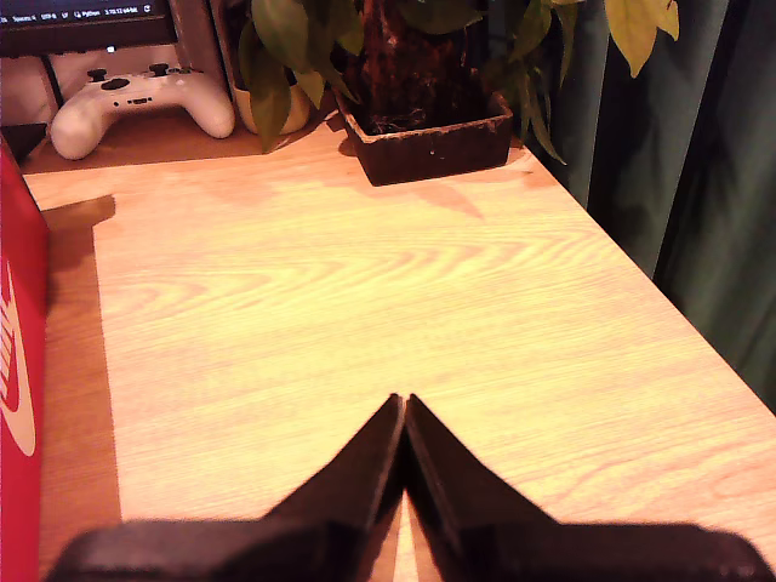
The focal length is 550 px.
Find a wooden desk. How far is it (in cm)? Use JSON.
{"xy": [365, 304], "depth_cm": 32.7}
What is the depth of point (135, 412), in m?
0.272
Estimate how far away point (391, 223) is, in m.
0.393
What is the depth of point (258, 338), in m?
0.308
